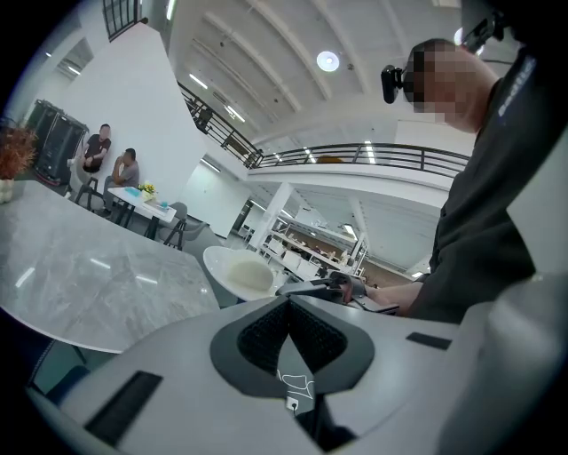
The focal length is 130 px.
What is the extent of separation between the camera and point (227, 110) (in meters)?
5.21

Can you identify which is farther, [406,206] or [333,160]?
[333,160]

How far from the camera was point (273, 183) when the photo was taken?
368.4 cm

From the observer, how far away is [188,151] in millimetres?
2296

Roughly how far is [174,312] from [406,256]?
570.1 cm

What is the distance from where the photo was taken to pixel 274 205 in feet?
10.26

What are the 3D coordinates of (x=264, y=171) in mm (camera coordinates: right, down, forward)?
(-651, -1797, 3935)

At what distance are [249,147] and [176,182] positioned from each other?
3.96 metres

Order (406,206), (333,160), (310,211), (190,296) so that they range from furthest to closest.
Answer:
(333,160) > (310,211) > (406,206) > (190,296)

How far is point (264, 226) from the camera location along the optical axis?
308.7 cm

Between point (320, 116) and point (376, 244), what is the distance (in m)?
5.04

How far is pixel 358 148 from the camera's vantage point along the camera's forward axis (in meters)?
2.35

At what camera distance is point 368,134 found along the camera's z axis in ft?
13.02

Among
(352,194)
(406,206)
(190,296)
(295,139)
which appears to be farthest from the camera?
(295,139)

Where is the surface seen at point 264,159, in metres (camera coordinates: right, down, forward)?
(-0.887, -2.818, 5.034)

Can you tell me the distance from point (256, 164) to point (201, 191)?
2511mm

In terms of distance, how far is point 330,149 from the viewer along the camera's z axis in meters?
3.23

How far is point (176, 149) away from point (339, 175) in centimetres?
337.8

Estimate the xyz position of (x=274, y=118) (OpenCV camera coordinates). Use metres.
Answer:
(-0.529, -5.212, 5.257)

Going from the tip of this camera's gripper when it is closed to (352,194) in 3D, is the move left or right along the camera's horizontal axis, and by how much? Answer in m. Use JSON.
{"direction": "right", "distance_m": 1.168}

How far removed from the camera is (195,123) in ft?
10.83

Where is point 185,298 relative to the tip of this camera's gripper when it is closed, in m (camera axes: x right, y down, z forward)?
(-0.377, 0.203, 0.284)

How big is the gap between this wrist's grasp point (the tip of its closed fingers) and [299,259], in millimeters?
2335

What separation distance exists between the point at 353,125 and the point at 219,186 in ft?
19.17

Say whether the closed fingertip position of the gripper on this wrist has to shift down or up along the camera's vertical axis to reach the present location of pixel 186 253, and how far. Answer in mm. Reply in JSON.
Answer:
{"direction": "down", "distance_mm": 101}

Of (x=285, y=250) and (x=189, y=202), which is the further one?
(x=189, y=202)

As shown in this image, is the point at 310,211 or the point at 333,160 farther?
the point at 333,160
